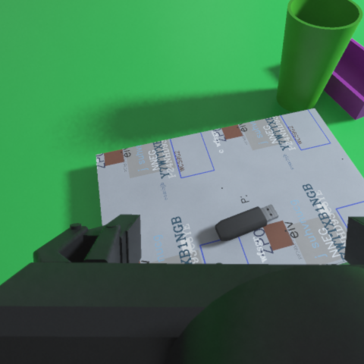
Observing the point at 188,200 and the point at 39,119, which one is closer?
the point at 188,200

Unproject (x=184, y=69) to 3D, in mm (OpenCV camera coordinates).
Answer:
(4, -150, 389)

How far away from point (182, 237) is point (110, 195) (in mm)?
78

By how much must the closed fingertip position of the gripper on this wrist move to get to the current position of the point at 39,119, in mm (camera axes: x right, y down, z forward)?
(-197, -102, 202)

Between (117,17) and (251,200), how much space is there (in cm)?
38.8

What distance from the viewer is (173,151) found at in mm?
290

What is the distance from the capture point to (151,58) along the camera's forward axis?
1.332ft

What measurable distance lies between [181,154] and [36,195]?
147mm

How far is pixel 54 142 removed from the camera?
13.06 inches

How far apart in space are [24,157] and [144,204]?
154mm

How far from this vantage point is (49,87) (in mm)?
386

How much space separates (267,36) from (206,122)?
0.646 ft

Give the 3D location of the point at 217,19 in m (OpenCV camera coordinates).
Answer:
(0.056, -0.253, 0.452)

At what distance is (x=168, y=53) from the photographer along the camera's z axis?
0.410m

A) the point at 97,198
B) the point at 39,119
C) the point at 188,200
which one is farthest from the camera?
the point at 39,119

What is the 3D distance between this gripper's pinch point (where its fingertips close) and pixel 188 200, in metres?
0.111

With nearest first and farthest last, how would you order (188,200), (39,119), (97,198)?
(188,200), (97,198), (39,119)

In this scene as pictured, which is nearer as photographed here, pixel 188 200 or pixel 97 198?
pixel 188 200

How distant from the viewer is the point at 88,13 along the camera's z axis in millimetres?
484

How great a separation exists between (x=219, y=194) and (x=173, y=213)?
0.044m

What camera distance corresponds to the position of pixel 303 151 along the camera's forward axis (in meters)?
0.279

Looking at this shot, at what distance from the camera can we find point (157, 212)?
0.255m

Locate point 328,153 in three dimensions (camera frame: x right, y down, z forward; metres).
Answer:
(0.144, -0.028, 0.275)

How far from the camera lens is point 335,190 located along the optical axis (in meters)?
0.252
